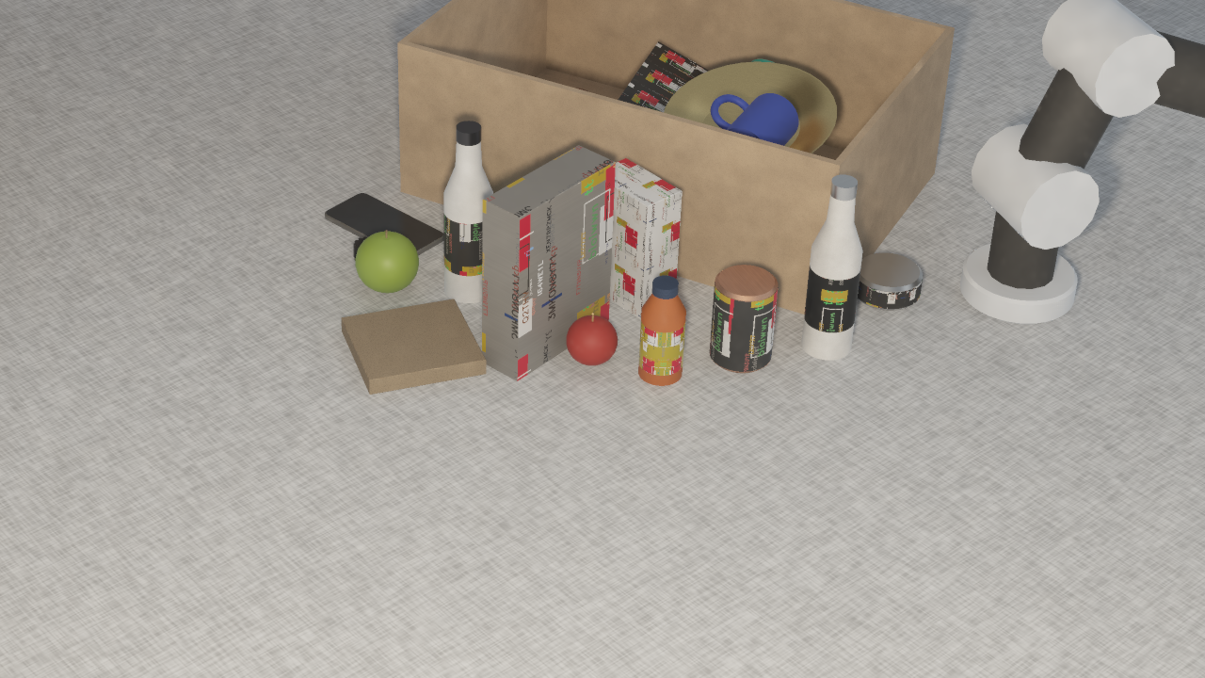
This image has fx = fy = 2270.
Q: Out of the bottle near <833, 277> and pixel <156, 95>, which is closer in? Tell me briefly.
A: The bottle near <833, 277> is closer.
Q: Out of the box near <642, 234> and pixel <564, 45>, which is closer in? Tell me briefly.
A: The box near <642, 234> is closer.
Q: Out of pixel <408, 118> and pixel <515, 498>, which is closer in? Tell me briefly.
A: Pixel <515, 498> is closer.
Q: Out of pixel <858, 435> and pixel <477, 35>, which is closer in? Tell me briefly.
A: Pixel <858, 435> is closer.
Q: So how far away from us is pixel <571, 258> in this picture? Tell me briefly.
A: Approximately 8.6 ft.
